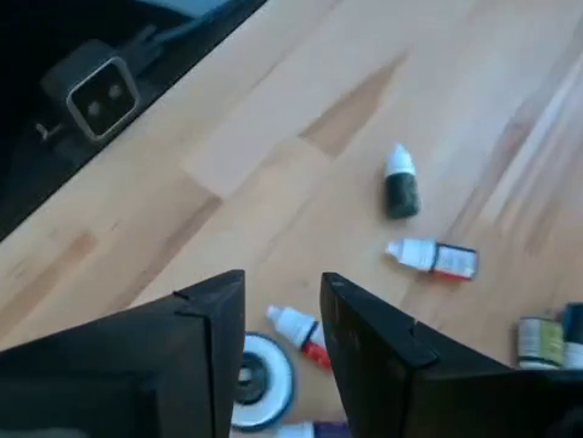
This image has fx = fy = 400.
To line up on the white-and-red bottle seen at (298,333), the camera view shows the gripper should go down.
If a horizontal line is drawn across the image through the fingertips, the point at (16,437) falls below it.
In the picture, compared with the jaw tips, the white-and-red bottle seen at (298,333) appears lower.
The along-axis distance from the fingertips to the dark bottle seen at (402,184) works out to 13.9 cm.
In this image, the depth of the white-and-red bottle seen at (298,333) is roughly 21.0 cm.
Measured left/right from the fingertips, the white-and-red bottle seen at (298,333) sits 1.4 cm to the right.
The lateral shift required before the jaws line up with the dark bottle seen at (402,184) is 8.2 cm to the right.
